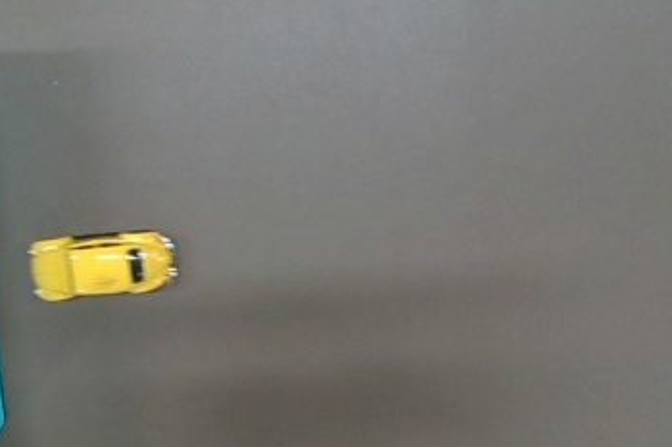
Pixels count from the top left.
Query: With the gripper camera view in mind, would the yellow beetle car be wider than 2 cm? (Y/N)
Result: Y.
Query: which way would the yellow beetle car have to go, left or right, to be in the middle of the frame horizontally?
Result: Right.
